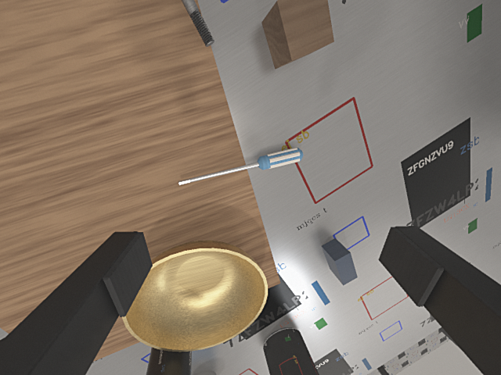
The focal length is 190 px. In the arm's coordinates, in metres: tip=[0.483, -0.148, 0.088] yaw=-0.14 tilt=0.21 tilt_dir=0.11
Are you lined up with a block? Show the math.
Block: pixel (297, 29)
Spot straight below the gripper: (231, 171)
Error right in the picture ≈ 0.045 m
Error up in the picture ≈ 0.104 m
Picture right, in the arm's axes = (cos(yaw), sin(yaw)) = (cos(-0.14), sin(-0.14)) = (0.990, -0.140)
Picture up, in the arm's axes = (-sin(yaw), cos(yaw)) = (0.140, 0.990)
Move = error right × picture right + error up × picture up = 0.045 × (0.990, -0.140) + 0.104 × (0.140, 0.990) = (0.059, 0.097) m
New position = tip + move = (0.483, -0.148) + (0.059, 0.097) = (0.542, -0.051) m
Length of the move = √(0.059² + 0.097²) = 0.114 m
Lined up (within 0.02 m)? 0.114 ≥ 0.02, so no
